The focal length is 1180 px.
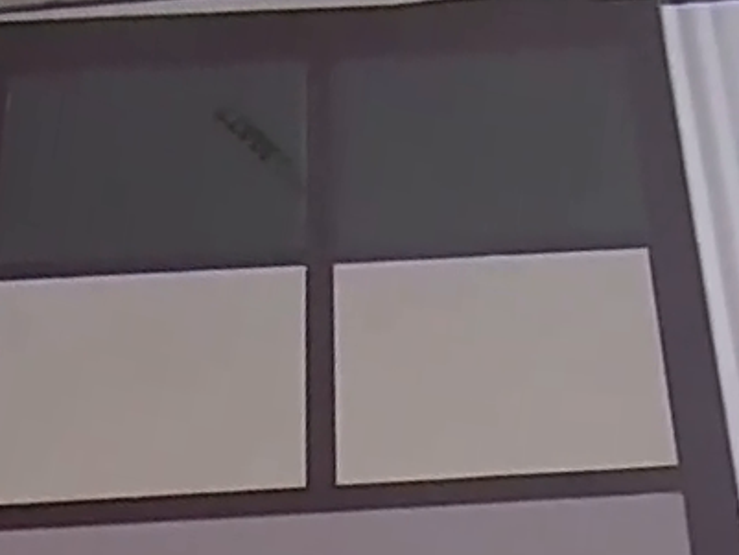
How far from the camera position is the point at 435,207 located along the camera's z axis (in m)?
0.42

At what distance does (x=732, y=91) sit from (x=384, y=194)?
13.9cm

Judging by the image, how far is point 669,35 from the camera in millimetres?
457

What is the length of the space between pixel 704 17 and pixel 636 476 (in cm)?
19.2

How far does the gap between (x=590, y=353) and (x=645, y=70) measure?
121 millimetres

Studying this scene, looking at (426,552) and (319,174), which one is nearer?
(426,552)

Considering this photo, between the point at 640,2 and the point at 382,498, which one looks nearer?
the point at 382,498

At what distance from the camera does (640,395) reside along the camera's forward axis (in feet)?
1.26

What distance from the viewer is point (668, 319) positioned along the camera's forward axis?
397 mm

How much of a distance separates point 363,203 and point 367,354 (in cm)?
5.8

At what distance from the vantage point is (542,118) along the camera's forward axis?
1.445ft

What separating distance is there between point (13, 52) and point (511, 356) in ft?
0.74

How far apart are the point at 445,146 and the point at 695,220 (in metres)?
0.10

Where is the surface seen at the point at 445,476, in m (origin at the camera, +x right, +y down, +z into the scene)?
(0.025, 0.065, 0.382)

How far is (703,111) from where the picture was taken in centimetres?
43.8

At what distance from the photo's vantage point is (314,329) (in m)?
0.40

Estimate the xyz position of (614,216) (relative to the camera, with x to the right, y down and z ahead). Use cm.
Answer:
(8.7, -2.2, 41.6)

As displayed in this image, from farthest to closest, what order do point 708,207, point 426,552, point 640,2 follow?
point 640,2 > point 708,207 > point 426,552

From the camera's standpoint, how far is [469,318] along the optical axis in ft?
1.32

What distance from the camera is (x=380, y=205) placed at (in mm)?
423

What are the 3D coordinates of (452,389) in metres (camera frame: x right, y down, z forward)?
(0.028, 0.037, 0.392)

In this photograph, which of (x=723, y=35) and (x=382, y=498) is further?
(x=723, y=35)

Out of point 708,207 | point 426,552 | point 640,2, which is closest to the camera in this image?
point 426,552
